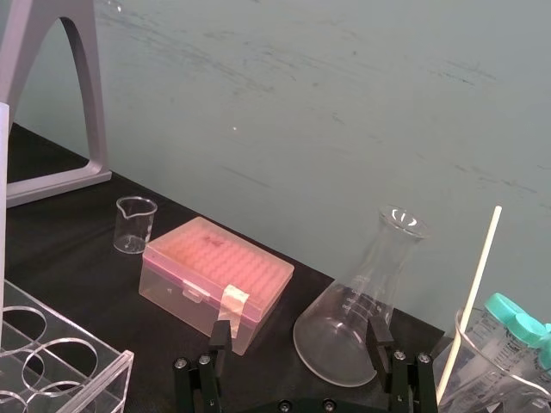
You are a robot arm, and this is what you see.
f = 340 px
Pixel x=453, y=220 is 2.3 inches above the table.
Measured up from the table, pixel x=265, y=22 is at 10.2 inches.
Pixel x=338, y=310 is 2.2 inches above the table.
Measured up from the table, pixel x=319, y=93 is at 7.0 inches.
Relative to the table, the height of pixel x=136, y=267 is 0.0 inches.
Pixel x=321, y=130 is 4.7 inches above the table.
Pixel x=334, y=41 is 10.5 inches above the table.
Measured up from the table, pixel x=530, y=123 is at 9.9 inches.
